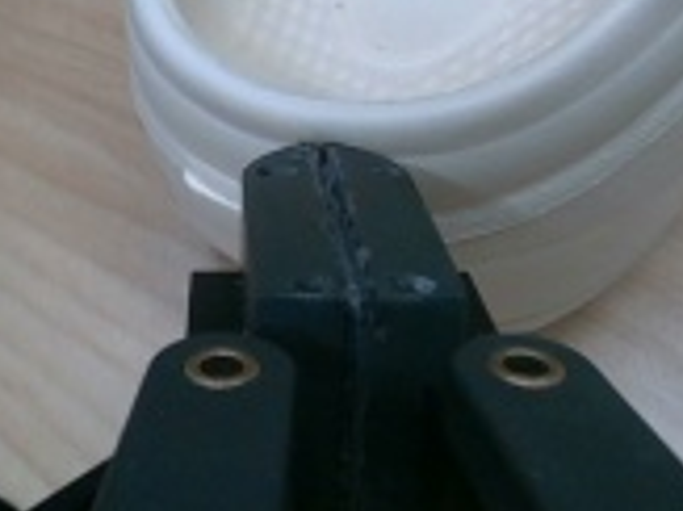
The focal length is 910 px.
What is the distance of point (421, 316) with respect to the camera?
3.10 inches

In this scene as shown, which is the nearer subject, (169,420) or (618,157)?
(169,420)

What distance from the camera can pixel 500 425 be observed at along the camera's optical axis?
0.069m

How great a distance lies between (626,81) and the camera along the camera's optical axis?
99 millimetres

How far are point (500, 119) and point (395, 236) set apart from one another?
0.020 m

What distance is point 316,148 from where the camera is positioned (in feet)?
0.341

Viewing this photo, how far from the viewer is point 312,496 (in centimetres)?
8.3

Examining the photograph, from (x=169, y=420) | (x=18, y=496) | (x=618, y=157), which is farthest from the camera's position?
(x=18, y=496)

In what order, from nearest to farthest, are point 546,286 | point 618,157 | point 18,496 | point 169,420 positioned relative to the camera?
point 169,420 → point 618,157 → point 546,286 → point 18,496

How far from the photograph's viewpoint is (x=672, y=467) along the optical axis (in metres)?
0.066

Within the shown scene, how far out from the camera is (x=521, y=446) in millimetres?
67

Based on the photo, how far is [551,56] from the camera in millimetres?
96

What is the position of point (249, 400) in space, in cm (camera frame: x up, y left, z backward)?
(-1.1, 0.7, -6.9)

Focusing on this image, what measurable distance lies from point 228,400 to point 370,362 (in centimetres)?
1.5

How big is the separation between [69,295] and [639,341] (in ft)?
0.332

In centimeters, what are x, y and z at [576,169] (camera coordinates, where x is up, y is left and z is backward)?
(1.0, -2.6, -10.6)

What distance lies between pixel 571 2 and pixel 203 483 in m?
0.116

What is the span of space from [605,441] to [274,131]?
5.3 cm

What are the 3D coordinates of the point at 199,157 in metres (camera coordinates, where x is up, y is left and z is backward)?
(0.013, 0.019, -0.118)

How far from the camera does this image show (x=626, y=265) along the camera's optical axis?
0.154m

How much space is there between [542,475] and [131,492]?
2.7cm

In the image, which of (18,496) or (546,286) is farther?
(18,496)
